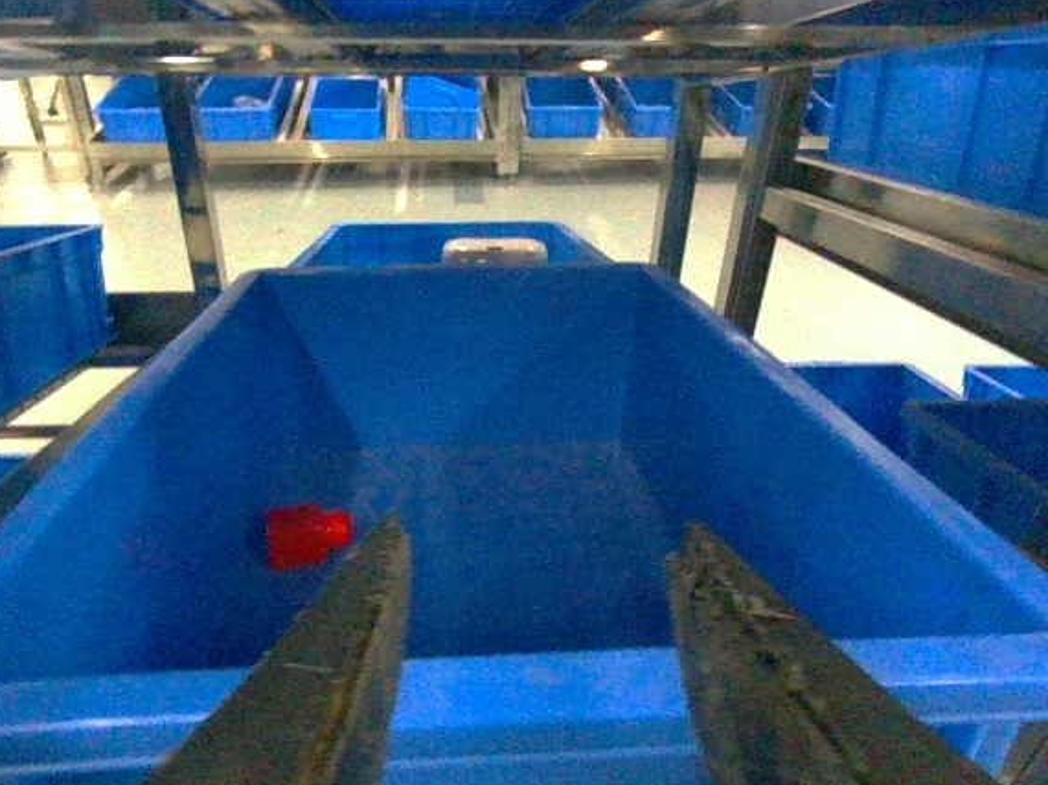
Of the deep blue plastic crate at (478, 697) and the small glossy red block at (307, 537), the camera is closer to the deep blue plastic crate.
